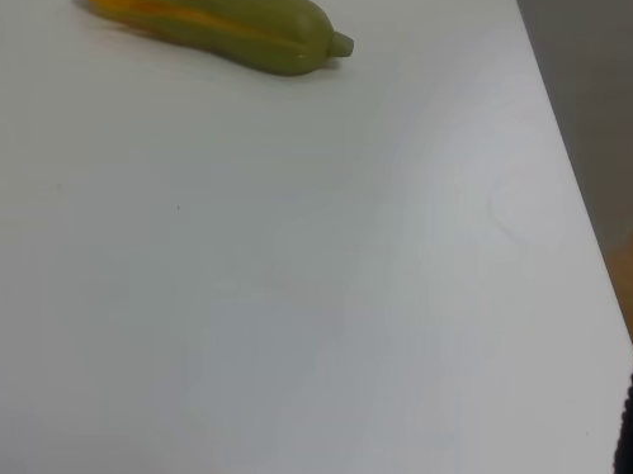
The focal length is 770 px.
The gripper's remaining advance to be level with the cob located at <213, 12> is 43.6 cm.
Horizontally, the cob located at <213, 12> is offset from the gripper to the left.
